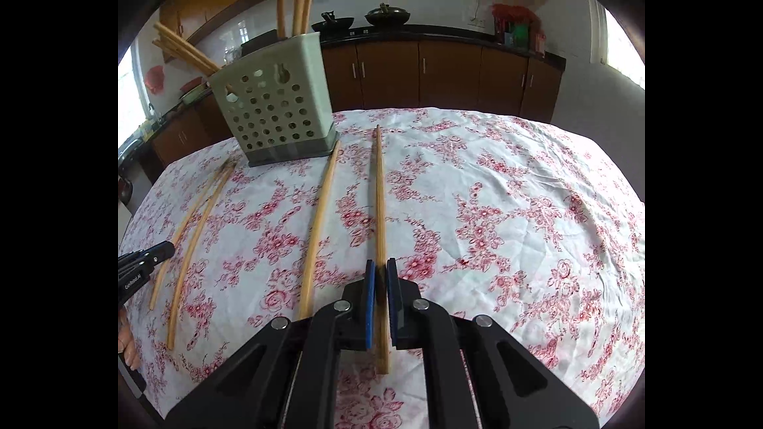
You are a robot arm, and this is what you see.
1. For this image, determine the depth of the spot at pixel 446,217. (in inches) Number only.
6.2
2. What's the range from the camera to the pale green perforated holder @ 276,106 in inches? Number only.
6.9
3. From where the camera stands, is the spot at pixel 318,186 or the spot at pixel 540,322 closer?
spot at pixel 540,322
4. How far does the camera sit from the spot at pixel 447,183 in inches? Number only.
7.2
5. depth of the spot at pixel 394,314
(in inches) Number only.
2.9
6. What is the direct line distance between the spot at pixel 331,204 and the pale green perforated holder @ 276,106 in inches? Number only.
5.0
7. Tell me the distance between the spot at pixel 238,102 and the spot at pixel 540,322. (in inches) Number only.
13.5
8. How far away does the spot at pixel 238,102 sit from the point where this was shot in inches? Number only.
6.4
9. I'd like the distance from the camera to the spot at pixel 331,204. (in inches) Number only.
6.9
